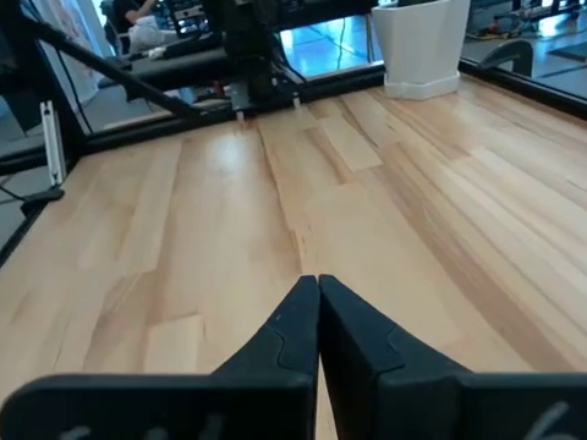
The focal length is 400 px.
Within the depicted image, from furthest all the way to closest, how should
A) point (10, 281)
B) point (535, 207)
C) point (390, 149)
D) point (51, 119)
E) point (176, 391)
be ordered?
point (51, 119) → point (390, 149) → point (10, 281) → point (535, 207) → point (176, 391)

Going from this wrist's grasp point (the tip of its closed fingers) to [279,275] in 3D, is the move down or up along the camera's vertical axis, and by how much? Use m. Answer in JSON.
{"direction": "down", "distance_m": 0.030}

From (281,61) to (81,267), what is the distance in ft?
1.626

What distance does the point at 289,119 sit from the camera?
2.188 ft

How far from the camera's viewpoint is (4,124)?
10.398 ft

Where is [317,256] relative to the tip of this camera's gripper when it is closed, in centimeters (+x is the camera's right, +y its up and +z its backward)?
(1.4, -1.4, -25.4)

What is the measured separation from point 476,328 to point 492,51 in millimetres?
585

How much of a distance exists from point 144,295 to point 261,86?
477mm

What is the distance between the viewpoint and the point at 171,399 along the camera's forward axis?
35mm

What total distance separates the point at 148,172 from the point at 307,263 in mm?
338

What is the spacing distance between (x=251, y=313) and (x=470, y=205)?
0.234 metres

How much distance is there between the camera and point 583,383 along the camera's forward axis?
0.036 m

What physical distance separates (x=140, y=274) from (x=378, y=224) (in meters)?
0.236

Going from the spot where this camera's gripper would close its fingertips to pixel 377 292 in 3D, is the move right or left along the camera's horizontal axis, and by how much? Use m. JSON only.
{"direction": "right", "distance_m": 0.059}

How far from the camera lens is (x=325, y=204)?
1.418 feet

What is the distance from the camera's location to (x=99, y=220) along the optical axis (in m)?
0.485

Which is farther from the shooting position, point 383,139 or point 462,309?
point 383,139

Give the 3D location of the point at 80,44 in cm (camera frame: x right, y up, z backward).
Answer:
(-34.0, 27.9, -61.9)

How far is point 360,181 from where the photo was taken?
0.464 meters

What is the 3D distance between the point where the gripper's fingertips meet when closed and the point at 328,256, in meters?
0.253

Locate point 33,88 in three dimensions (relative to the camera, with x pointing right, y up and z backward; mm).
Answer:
(-415, 210, -618)

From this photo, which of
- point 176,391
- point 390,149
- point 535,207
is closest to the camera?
point 176,391

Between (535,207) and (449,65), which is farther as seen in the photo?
(449,65)

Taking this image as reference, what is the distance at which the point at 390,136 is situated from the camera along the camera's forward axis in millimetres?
552

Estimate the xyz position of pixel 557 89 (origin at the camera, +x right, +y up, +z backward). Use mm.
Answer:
(356, 176, -546)

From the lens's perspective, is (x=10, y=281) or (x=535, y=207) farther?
(x=10, y=281)

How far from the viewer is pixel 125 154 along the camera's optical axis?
0.663m
